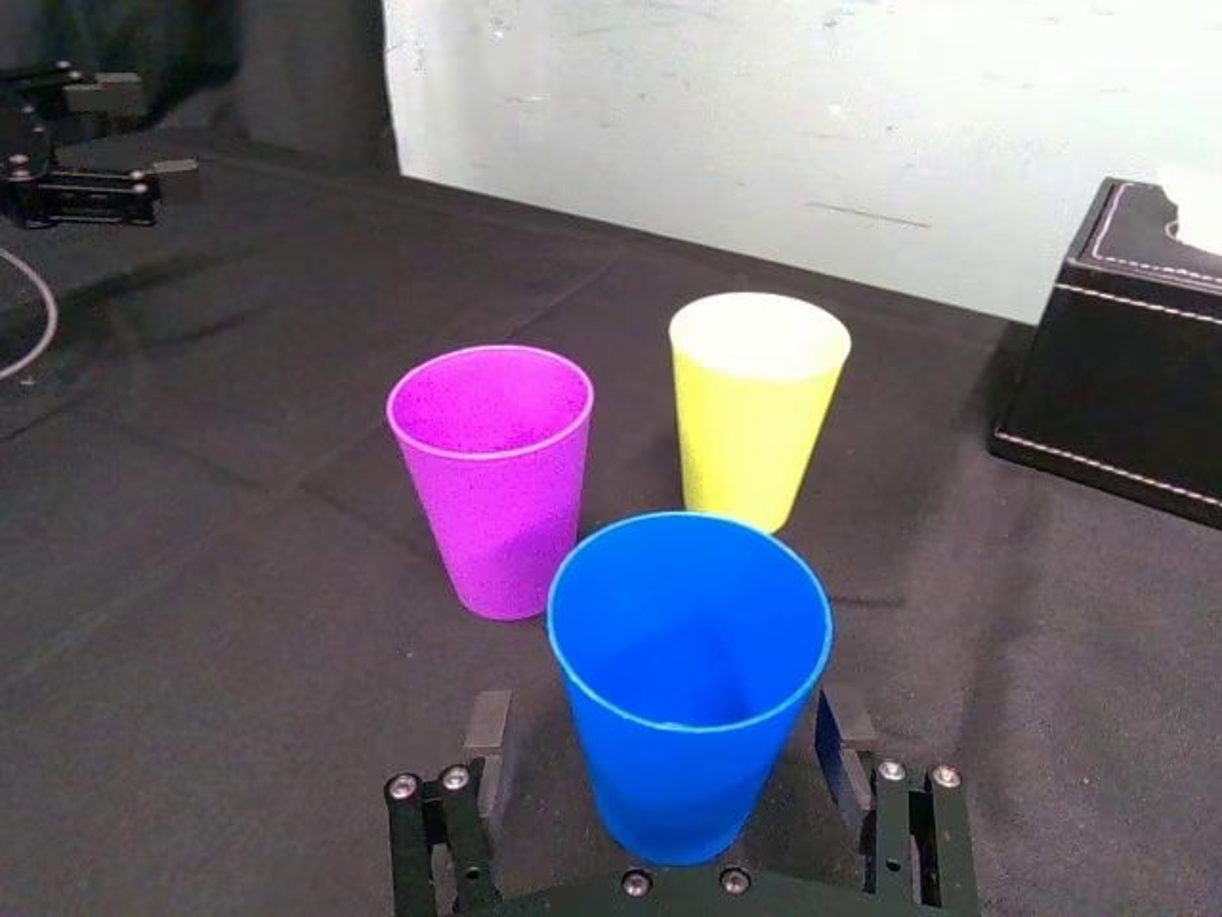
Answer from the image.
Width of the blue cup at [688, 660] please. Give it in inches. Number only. 2.4
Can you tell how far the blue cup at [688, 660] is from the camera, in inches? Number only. 8.6
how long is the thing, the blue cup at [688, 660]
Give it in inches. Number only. 3.3
